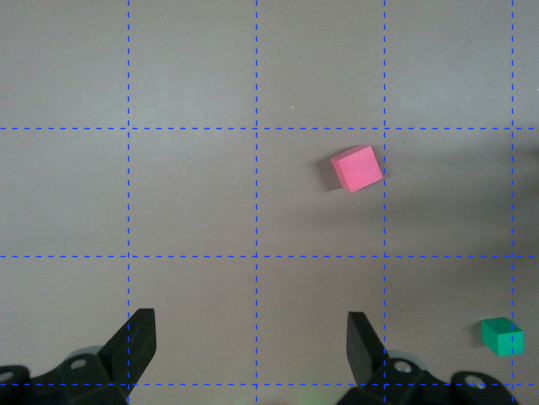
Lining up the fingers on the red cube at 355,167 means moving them 14.7 centimetres to the right and 9.3 centimetres up.
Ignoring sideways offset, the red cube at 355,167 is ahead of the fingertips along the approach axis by 38.3 centimetres.
